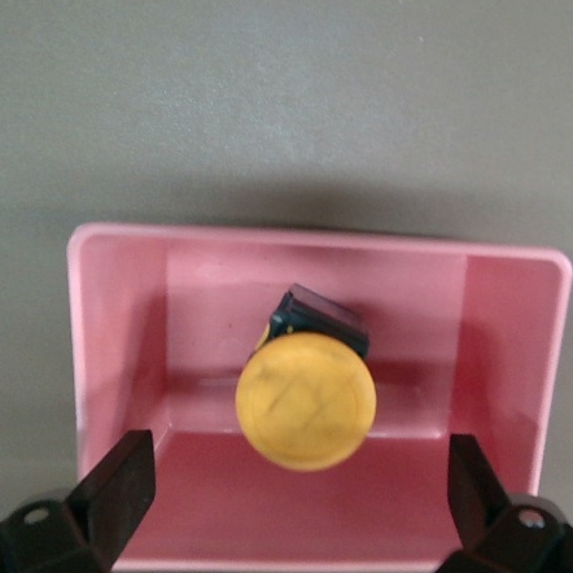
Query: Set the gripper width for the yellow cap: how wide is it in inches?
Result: 1.5
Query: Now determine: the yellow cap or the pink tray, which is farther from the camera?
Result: pink tray
